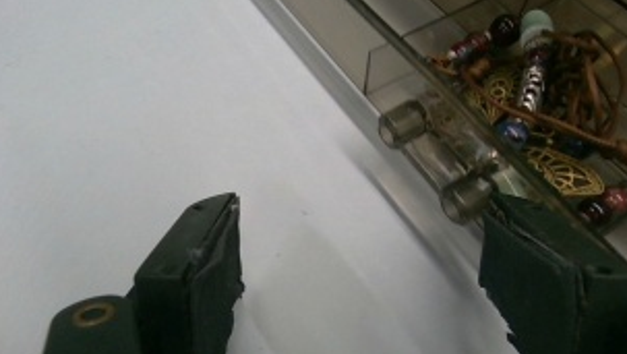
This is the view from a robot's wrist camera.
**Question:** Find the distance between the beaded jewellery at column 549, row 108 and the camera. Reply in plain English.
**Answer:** I'd estimate 12.2cm.

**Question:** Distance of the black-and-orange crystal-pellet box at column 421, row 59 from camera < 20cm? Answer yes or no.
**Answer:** I can't find the black-and-orange crystal-pellet box in this picture.

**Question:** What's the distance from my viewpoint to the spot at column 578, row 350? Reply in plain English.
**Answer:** Looks like 6.4cm.

